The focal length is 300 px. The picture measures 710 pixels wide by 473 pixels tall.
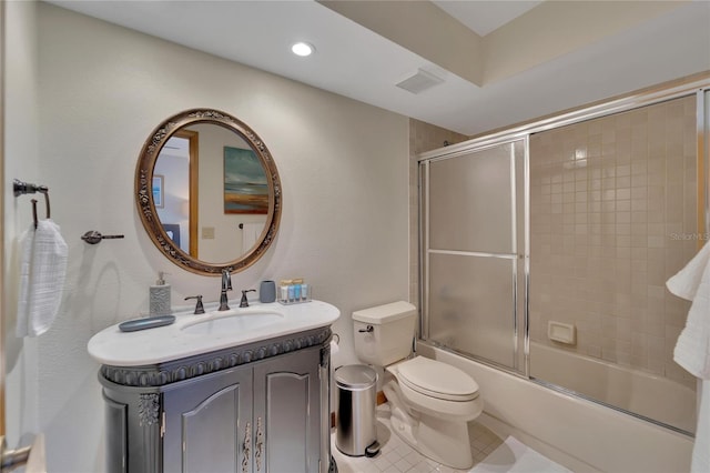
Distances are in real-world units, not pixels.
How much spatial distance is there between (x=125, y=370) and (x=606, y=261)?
2.80 m

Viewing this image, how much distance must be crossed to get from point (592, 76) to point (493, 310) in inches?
61.4

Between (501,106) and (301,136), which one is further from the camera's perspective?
(501,106)

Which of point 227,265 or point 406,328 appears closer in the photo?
point 227,265

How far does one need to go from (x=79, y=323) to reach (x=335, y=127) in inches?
66.3

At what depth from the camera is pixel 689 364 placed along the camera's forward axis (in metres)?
1.12

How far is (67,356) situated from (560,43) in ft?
9.03

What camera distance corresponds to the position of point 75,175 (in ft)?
4.10

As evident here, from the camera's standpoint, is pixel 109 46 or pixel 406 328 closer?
pixel 109 46

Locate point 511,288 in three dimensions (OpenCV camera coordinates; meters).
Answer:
(1.03, 0.34, 1.97)

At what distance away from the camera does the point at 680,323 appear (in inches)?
69.8

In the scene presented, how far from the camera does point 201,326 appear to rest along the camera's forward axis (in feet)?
4.52

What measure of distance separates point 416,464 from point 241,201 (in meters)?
1.78

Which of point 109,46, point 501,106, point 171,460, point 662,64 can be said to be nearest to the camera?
point 171,460

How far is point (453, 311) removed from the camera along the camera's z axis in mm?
2314

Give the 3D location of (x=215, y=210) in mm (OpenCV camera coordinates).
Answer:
(-731, -137, 1574)

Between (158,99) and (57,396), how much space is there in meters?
1.34

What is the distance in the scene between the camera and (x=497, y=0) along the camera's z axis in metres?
1.66

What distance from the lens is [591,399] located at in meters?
1.67

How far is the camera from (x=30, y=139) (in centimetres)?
108

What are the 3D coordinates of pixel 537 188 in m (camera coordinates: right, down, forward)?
(1.49, -0.39, 2.44)

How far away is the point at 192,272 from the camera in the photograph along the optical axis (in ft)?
4.88

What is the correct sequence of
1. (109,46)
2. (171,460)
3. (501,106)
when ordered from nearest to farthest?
(171,460) < (109,46) < (501,106)
